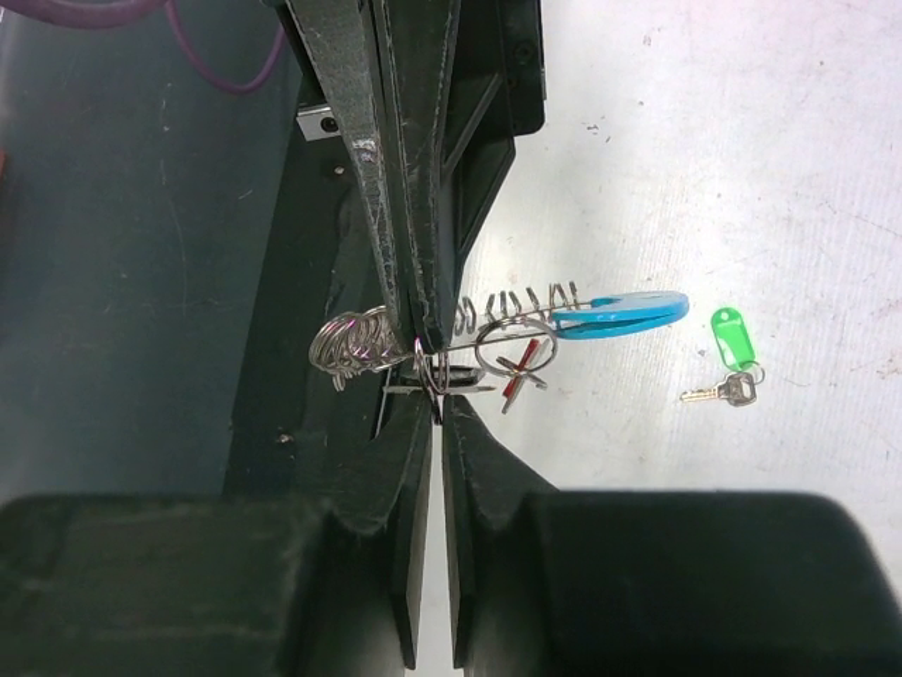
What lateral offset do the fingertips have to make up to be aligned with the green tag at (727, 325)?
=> 21.6 cm right
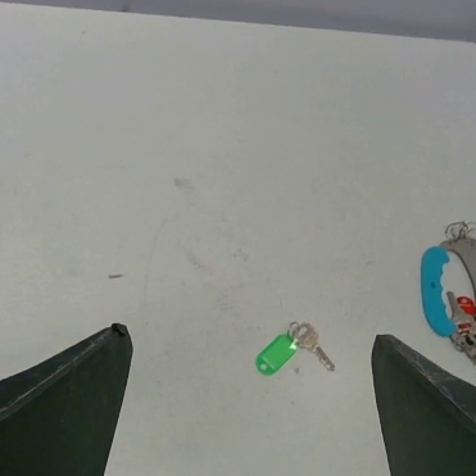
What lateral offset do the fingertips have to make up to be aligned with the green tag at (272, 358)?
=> 0.9 cm right
